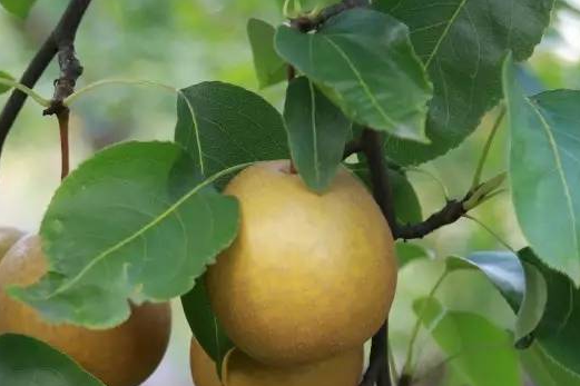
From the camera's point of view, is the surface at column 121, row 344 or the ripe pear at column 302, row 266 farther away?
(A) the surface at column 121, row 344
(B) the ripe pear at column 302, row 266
(A)
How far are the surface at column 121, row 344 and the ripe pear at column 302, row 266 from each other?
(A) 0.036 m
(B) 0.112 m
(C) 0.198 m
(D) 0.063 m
(B)
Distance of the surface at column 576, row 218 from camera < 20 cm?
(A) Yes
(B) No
(B)
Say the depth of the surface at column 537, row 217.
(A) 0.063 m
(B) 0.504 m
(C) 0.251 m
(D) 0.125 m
(B)
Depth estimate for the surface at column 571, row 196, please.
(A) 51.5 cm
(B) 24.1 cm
(A)
